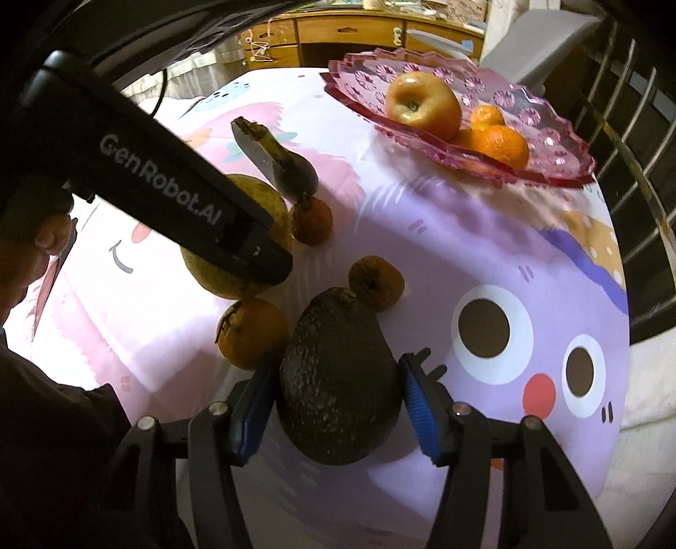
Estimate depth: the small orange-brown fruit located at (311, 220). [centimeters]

16.3 centimeters

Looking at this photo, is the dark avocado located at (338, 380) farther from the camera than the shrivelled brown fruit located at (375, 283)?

no

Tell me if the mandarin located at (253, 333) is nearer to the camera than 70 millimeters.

no

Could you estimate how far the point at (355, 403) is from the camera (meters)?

0.083 meters

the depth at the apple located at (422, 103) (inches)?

5.9 inches

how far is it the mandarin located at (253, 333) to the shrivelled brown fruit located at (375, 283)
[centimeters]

6.9 centimeters

